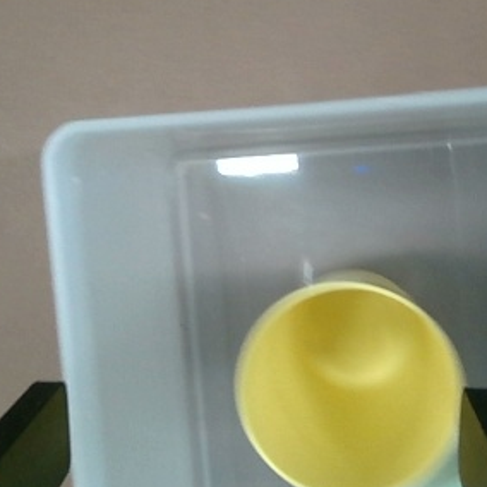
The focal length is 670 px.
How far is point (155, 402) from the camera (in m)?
0.29
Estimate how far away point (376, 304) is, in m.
0.30
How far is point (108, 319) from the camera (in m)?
0.25
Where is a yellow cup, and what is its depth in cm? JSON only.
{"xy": [347, 372], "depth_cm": 30.2}
